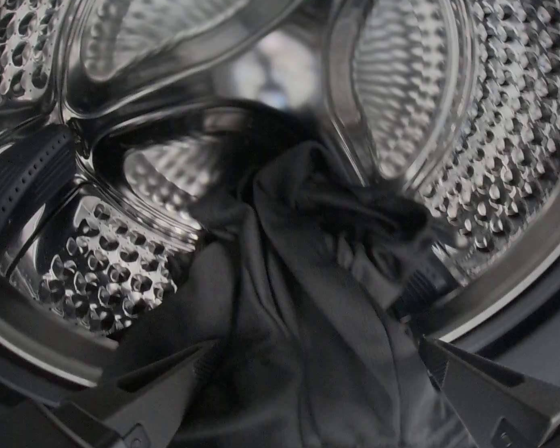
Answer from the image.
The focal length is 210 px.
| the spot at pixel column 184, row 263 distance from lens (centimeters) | 26.6 |
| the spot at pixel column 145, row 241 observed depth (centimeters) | 25.0 |
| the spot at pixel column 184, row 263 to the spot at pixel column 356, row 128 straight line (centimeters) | 26.7 |
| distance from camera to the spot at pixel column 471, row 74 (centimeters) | 16.3 |
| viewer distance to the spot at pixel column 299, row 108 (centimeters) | 18.2 |
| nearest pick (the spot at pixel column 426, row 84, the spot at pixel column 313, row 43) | spot at pixel column 313, row 43 |
